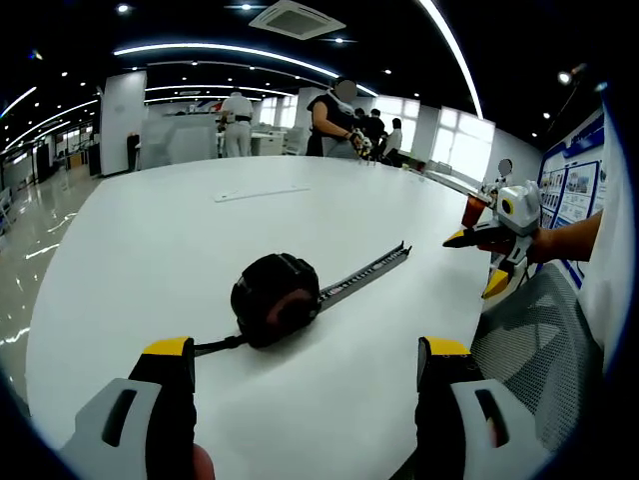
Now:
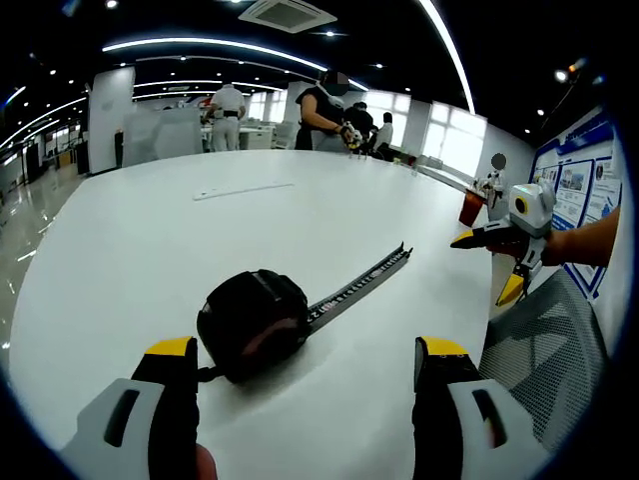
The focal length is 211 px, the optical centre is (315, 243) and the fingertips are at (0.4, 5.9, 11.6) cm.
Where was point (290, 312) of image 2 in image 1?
[305, 285]
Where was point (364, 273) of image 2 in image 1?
[367, 266]
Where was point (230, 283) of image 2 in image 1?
[259, 262]
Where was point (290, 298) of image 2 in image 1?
[306, 274]
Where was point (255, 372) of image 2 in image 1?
[272, 341]
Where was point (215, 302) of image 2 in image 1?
[248, 276]
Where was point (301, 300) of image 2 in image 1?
[314, 277]
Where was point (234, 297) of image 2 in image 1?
[262, 272]
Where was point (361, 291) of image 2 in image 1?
[364, 280]
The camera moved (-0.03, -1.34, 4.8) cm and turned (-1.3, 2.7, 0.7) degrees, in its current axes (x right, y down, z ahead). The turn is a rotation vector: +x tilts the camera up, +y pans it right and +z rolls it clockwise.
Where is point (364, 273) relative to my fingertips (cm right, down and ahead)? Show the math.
Match in image 1: (367, 266)
Lens distortion: small
With the camera's turn undone = (367, 266) rotated by (1.3, -2.7, -0.7) degrees = (357, 260)
Shift in y = 260 − 273 = -13 px
Pixels from centre = 260 − 243 = 17 px
Depth = (focal length × move down − pixels from centre × move ahead) / shift = (211 × (-1.34) − 17 × 4.8) / (-13) = (-282.74 − 81.6) / (-13) = -364.34 / (-13) = 28.0 cm
Right of the camera ≈ 6.8 cm
Down from the camera ≈ 4.1 cm
Offset = (right, down, depth) − fingertips = (6.8, 4.1, 28.0) − (0.4, 5.9, 11.6) = (6.4, -1.8, 16.4) cm
Between the fingers? no
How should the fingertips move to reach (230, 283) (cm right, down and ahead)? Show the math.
Match in image 1: (259, 262)
Lens distortion: too large to triangulate
Depth ≈ 13.0 cm
Right of the camera ≈ -5.6 cm
Down from the camera ≈ 2.6 cm
Offset = (right, down, depth) − fingertips = (-5.6, 2.6, 13.0) − (0.4, 5.9, 11.6) = (-6.0, -3.3, 1.4) cm
Between the fingers? no
